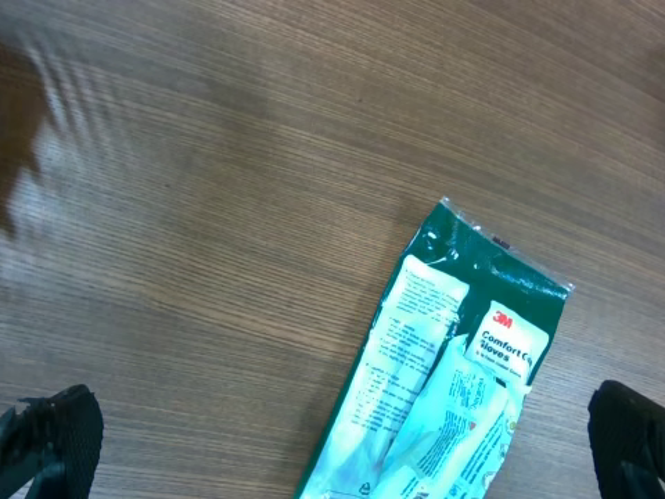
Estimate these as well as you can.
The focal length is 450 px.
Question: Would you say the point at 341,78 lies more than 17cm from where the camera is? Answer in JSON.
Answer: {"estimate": true}

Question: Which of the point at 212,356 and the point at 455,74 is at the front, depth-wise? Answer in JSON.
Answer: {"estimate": "point at 212,356"}

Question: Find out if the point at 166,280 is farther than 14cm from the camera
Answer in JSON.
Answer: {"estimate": true}

